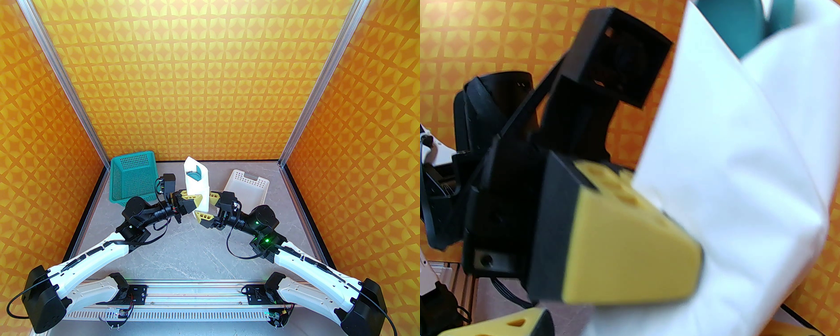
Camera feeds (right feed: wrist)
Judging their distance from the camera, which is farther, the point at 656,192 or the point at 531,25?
the point at 531,25

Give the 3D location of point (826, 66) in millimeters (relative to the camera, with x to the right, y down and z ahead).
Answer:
(46, -24, 55)

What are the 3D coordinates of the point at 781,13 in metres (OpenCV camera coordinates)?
(0.044, -0.045, 0.069)

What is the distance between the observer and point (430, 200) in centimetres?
21.1

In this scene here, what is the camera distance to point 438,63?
538mm

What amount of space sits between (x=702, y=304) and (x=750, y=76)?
0.190 feet

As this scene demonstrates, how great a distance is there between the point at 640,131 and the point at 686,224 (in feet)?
2.272

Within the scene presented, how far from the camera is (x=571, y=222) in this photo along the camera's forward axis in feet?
0.279

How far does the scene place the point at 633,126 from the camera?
0.753 metres

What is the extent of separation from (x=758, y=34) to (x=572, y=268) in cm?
8.5

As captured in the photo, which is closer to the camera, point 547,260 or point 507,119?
point 547,260

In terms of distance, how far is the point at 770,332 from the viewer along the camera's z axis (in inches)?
2.68

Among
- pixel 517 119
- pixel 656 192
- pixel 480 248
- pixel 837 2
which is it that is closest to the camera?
pixel 656 192

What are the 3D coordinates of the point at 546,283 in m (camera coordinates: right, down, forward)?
(-0.029, 0.041, 0.096)

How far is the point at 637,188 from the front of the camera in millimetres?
99

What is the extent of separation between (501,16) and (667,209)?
672mm

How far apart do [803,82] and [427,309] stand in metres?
0.483

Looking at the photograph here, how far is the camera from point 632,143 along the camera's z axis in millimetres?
765

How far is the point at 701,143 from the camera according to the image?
0.253 ft

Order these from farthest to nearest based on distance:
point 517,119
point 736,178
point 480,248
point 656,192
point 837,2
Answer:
point 837,2 → point 517,119 → point 480,248 → point 656,192 → point 736,178

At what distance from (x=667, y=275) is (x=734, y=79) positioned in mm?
53

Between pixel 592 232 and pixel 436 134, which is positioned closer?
pixel 592 232

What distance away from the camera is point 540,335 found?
0.075 metres
